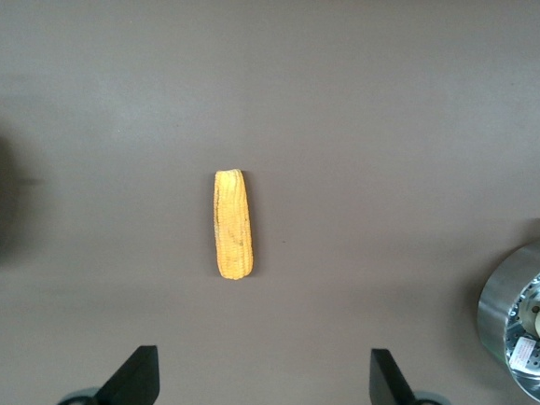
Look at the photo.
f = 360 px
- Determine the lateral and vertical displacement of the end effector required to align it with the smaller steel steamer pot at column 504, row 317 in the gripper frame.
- It's 0.304 meters right and 0.104 meters down.
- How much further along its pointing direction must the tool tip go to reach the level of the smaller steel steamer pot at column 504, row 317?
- Close to 0.313 meters.
